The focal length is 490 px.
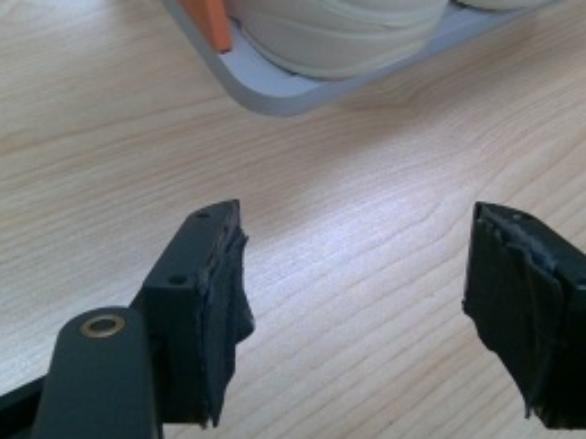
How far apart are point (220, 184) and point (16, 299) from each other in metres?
0.077

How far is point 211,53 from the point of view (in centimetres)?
20.3

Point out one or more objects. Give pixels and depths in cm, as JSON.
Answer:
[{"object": "orange post", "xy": [197, 1], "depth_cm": 19.2}]

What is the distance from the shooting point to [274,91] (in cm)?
19.7

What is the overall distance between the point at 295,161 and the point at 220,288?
0.118 metres

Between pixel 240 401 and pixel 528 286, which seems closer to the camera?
pixel 528 286

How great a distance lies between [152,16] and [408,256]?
15.0cm

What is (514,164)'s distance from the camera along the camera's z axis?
0.221 metres

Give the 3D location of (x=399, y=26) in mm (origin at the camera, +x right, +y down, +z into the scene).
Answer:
(39, -71, 180)

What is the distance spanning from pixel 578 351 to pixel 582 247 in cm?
16.0

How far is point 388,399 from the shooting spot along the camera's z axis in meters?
0.162

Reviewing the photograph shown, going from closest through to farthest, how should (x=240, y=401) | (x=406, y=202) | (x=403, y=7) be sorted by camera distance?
(x=240, y=401) < (x=403, y=7) < (x=406, y=202)

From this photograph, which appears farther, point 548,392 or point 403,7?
point 403,7

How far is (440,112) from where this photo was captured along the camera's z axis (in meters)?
0.226

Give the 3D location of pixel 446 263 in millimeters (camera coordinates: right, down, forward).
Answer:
(60, 17, 190)

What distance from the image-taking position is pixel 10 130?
0.179 meters

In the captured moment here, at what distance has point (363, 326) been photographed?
17.2 cm

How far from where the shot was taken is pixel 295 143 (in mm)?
201
